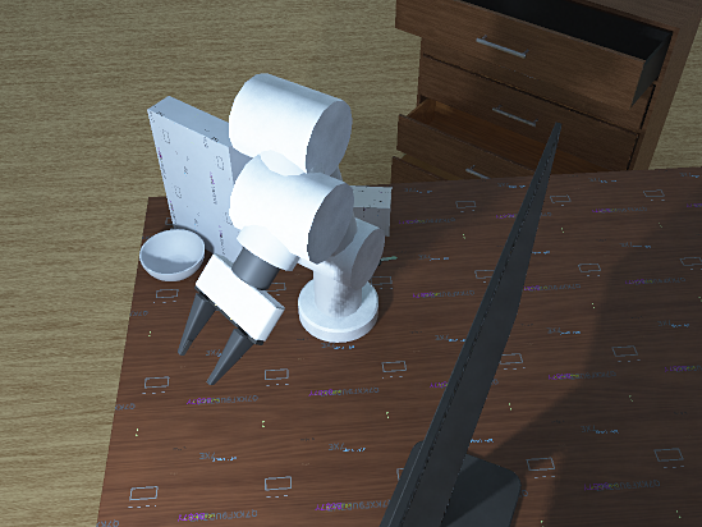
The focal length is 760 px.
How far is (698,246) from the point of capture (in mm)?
1496

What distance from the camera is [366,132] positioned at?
2900 millimetres

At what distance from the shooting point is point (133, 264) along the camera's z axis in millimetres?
2414

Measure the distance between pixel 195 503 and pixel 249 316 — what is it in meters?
0.344

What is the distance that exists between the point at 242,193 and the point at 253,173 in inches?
1.15

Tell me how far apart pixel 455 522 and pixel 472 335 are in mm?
498

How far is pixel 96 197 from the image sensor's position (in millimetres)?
2637

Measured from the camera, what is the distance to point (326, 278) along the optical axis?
4.125 ft

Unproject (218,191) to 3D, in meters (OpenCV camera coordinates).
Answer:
(-0.234, -0.127, 1.335)

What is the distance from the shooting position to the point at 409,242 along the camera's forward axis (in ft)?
4.932

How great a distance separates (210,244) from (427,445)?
3.048 feet

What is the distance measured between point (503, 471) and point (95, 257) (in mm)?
1690

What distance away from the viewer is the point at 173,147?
1.336 m

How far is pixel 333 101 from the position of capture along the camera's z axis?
36.48 inches

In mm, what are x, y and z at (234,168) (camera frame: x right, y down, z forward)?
(-195, -160, 1275)

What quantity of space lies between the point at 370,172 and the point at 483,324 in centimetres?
204.4

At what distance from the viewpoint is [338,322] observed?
4.314ft

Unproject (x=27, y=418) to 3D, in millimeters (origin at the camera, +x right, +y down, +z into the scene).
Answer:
(-857, 411, 2017)
